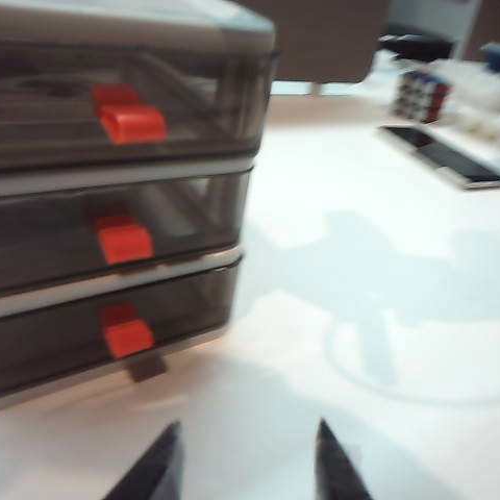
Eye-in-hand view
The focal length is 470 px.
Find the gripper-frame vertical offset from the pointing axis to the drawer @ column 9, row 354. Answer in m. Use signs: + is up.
-0.048
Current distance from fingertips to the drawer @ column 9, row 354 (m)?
0.140
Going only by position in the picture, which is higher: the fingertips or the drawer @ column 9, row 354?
the drawer @ column 9, row 354
